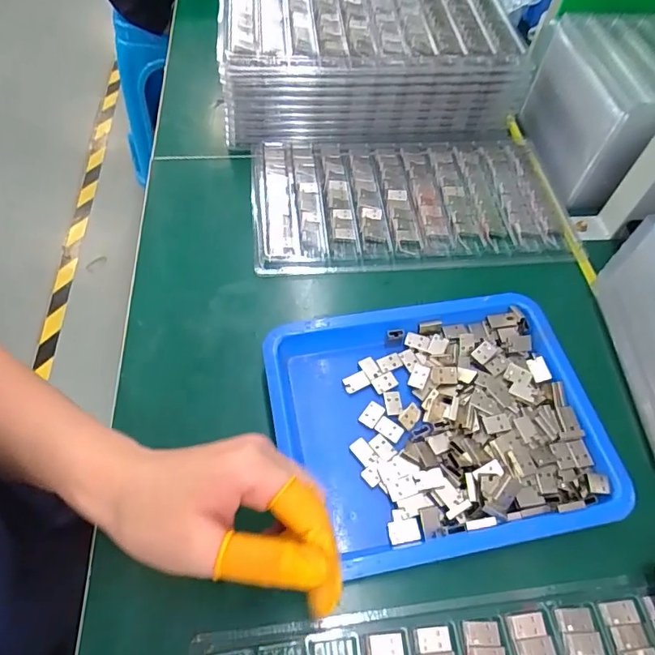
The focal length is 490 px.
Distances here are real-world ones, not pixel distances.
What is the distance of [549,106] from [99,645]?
0.616m

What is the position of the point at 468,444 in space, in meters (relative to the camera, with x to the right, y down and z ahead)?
(0.094, 0.078, 0.323)

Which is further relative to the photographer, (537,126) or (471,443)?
(537,126)

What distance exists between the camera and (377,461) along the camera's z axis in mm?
325

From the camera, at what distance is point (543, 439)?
1.070ft

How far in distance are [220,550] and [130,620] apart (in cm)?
9.7

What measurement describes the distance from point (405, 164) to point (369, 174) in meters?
0.043

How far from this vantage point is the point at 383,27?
0.474 metres

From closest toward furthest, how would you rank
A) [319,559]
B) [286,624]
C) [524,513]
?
[319,559], [286,624], [524,513]

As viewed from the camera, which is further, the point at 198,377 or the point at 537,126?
the point at 537,126

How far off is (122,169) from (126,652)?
1.617 meters

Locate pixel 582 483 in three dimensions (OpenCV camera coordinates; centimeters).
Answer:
(16.2, 9.9, 30.8)

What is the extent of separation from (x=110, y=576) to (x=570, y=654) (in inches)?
10.26

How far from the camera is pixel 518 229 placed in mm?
447

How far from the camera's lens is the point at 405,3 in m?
0.510

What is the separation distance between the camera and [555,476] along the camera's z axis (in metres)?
0.317

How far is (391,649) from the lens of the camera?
0.269 meters

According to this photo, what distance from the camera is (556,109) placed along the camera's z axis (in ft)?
1.763

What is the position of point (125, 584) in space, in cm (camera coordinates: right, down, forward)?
(-11.2, 14.3, 26.9)

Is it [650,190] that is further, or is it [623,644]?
[650,190]

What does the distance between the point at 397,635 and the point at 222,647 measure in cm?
9.7

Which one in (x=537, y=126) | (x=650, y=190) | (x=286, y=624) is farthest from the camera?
(x=537, y=126)

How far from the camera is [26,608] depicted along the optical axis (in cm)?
23.4
